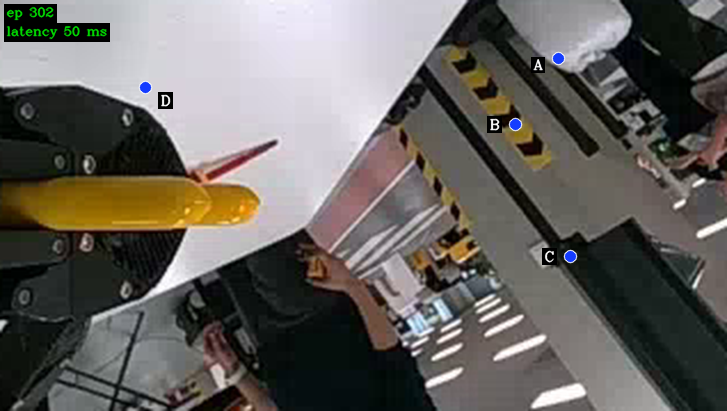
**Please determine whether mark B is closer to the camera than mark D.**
no

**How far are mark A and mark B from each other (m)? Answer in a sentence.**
The segment joining mark A and mark B has a length of 0.41 meters.

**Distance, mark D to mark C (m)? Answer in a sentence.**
Measured in 3D, the distance from mark D to mark C is 1.63 meters.

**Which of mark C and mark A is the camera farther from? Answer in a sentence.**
When mark C and mark A are compared by camera distance, the farther is mark A.

